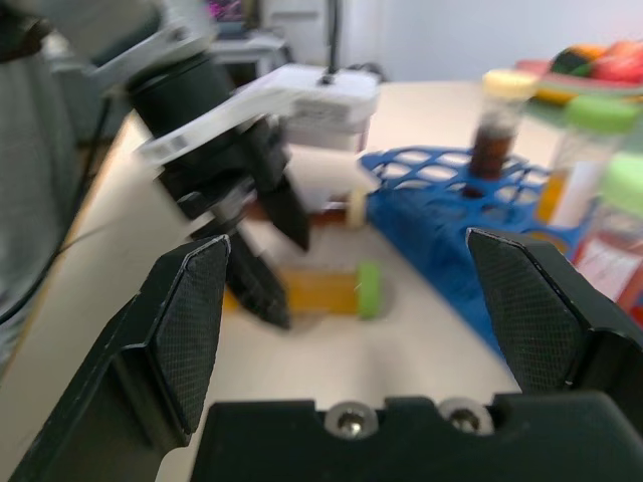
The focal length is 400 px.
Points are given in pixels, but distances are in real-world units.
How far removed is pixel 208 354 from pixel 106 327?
0.082 ft

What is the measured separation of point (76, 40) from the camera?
15.4 centimetres

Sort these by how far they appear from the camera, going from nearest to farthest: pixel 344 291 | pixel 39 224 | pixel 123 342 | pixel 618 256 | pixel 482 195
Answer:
pixel 123 342
pixel 618 256
pixel 344 291
pixel 482 195
pixel 39 224

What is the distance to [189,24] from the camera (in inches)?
6.38

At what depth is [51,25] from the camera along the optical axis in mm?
152

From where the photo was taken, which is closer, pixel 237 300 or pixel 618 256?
pixel 618 256

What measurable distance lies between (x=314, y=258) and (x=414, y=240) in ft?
0.229

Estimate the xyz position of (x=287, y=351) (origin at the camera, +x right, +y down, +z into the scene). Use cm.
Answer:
(-1.5, 5.9, 21.1)

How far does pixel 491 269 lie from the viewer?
0.298ft

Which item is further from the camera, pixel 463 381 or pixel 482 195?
pixel 482 195

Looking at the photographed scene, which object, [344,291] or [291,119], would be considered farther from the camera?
[344,291]

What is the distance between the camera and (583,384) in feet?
0.212

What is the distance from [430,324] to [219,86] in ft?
0.562

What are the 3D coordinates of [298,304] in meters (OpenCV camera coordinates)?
(-0.010, 0.038, 0.235)

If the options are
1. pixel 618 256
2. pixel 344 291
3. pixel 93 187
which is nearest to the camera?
pixel 618 256

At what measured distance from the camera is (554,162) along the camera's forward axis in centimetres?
23.4

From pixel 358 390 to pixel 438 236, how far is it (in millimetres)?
106

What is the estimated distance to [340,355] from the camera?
0.694 feet

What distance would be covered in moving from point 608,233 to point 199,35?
0.181 meters

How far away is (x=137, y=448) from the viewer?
62mm

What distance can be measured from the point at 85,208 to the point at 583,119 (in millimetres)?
365

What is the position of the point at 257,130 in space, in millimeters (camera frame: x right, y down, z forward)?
(-28, -52, 186)

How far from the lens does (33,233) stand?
1.804ft
